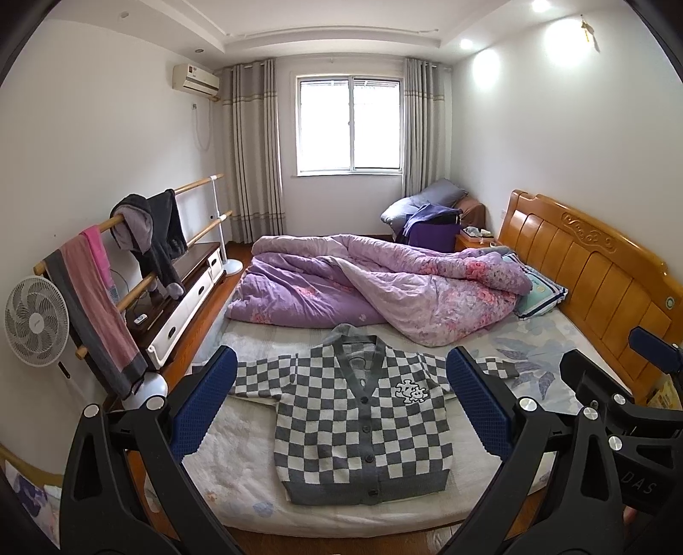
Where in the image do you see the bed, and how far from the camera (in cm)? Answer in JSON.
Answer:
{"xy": [534, 363], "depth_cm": 89.1}

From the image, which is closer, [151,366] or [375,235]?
[151,366]

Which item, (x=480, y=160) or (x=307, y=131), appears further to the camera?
(x=307, y=131)

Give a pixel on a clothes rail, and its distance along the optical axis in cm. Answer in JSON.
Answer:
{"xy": [137, 290], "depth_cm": 123.0}

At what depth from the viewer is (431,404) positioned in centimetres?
75.8

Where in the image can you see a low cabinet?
(188, 295)

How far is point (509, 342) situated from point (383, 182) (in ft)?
8.933

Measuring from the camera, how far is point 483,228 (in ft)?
8.014

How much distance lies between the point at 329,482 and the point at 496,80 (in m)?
3.116

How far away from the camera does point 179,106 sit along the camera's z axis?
187.9cm

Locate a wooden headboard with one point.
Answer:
(598, 273)

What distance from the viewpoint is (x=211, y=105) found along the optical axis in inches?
101.10

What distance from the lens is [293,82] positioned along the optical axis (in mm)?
2646

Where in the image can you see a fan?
(36, 320)

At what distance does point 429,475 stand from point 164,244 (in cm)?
195.1

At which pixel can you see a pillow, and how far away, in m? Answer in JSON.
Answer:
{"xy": [542, 290], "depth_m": 1.203}

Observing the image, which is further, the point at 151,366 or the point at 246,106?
the point at 246,106

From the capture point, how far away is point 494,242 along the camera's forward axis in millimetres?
2064

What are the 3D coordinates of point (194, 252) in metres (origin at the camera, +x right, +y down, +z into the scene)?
(-1.449, -0.216, 2.273)

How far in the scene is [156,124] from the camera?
1.597 m

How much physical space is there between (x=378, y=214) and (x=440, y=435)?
3.062 metres

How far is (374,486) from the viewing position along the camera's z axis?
52.3 centimetres

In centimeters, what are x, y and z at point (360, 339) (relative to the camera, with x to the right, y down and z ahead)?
(7.7, 27.1, 107.2)
